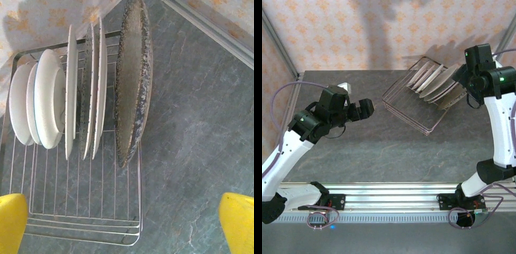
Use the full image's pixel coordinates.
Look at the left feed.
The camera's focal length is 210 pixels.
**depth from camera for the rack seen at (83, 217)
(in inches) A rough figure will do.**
roughly 19 in

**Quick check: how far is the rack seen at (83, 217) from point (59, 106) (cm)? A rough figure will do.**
roughly 26 cm

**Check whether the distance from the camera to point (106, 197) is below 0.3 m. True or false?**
false

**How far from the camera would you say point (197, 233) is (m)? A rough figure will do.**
roughly 0.41 m

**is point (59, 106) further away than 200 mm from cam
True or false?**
true

